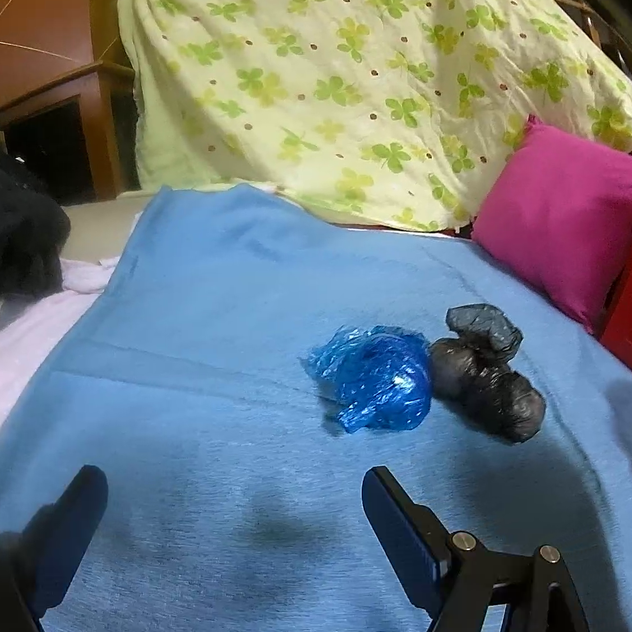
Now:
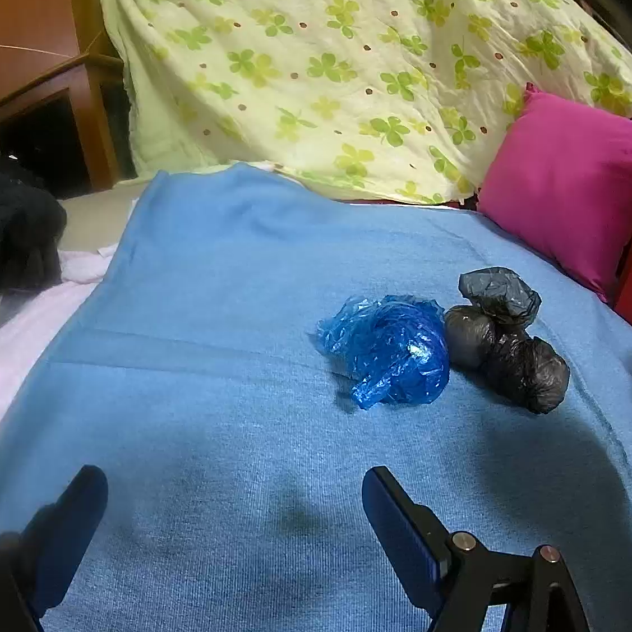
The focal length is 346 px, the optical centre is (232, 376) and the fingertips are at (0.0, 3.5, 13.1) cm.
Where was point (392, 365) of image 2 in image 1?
[377, 394]
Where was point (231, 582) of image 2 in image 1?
[221, 587]
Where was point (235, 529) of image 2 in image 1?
[225, 538]
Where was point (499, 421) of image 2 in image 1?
[477, 448]
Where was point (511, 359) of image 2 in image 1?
[490, 391]
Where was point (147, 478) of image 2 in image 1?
[143, 488]
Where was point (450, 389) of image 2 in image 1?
[431, 417]
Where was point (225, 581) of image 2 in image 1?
[215, 586]
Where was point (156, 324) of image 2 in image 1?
[154, 341]
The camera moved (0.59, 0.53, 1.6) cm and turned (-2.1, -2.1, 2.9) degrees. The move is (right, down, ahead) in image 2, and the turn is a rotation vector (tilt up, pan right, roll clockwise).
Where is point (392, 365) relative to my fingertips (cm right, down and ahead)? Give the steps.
Match in image 1: (377, 394)
Lens distortion: small
Without the rotation = (377, 394) rotated by (2.1, 2.1, -2.9) degrees = (392, 374)
Disparity in y = 374 - 365 = 9 px, too small to triangulate
Depth ≈ 19.5 cm
Right of the camera ≈ 9.7 cm
Down from the camera ≈ -0.7 cm
Offset = (right, down, depth) - fingertips = (9.7, -0.7, 19.5) - (0.0, 3.5, 13.1) = (9.7, -4.2, 6.4) cm
Would the fingertips close on that exact spot? no
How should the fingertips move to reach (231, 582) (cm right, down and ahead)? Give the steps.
Match in image 1: (221, 587)
Lens distortion: noticeable, but triangulation still works here
Without the rotation = (221, 587) rotated by (2.1, 2.1, -2.9) degrees = (244, 570)
Disparity in x = 244 - 231 = 13 px
Pixels from centre = 244 - 232 = 12 px
Depth = (focal length · move right - pixels from centre · move ahead) / disparity = (346 · 0.59 - 12 · 1.6) / 13 = (204.14 - 19.2) / 13 = 184.94 / 13 = 14.2 cm
Right of the camera ≈ -0.1 cm
Down from the camera ≈ 9.7 cm
Offset = (right, down, depth) - fingertips = (-0.1, 9.7, 14.2) - (0.0, 3.5, 13.1) = (-0.1, 6.2, 1.1) cm
Would the fingertips close on that exact spot? no
